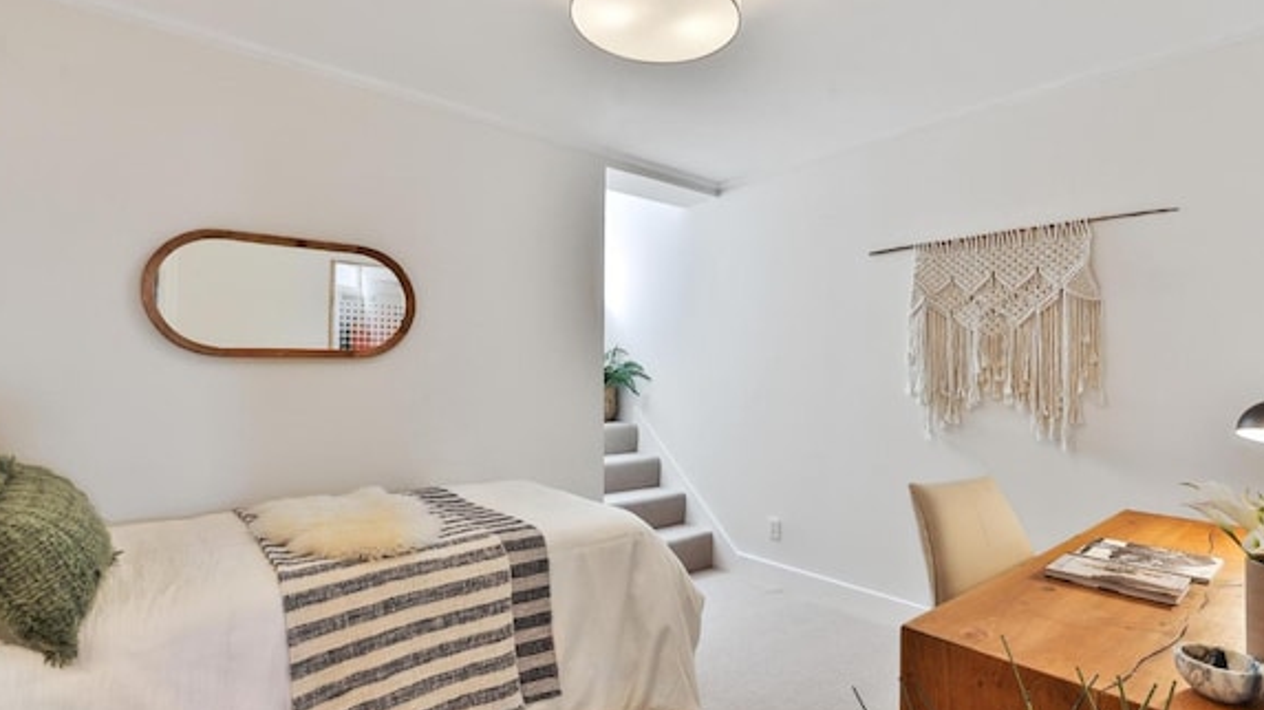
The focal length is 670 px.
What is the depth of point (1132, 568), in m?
1.463
